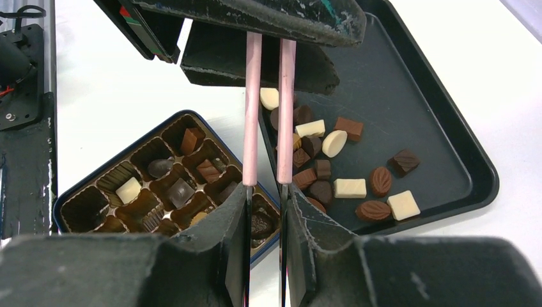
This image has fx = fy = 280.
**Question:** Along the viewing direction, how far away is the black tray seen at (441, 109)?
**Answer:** 0.352 m

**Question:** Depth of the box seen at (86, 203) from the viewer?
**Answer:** 0.309 m

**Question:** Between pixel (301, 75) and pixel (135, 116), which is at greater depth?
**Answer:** pixel (135, 116)

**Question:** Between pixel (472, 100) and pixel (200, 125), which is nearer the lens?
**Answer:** pixel (200, 125)

